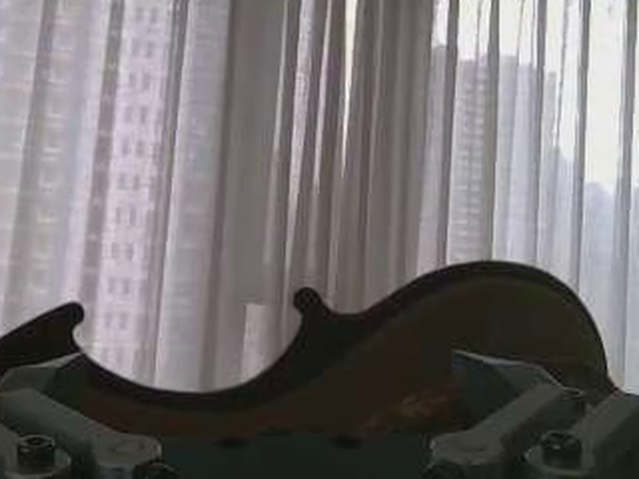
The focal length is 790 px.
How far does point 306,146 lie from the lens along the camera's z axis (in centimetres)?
255.3

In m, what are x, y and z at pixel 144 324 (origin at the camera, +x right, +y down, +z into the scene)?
(-0.537, 0.258, 2.386)

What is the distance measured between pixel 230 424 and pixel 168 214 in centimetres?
84.2

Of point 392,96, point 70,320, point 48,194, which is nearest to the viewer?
point 70,320

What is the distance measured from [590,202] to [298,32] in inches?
46.71

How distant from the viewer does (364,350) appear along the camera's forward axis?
193.8cm

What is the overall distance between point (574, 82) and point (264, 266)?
51.01 inches

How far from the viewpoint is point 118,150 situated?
2366 mm

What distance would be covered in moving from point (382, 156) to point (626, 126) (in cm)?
93.0

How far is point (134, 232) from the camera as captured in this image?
2.38 meters

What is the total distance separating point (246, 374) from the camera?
2.47 m

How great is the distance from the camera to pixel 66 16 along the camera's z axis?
2.32 metres

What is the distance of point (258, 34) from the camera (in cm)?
250.7

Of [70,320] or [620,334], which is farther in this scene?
[620,334]

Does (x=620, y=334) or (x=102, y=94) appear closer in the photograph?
(x=102, y=94)

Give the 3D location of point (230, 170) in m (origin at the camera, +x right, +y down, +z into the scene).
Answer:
(-0.284, -0.221, 2.473)

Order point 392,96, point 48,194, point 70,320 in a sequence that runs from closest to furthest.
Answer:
point 70,320 → point 48,194 → point 392,96

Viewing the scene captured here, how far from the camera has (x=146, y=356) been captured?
2388 millimetres

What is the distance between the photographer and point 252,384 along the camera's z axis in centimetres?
188.9

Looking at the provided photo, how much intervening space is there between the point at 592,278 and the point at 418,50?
0.99 meters

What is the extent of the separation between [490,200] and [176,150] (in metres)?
1.08

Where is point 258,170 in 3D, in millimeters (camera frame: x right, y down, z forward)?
(-198, -223, 2501)

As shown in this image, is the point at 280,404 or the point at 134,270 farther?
the point at 134,270
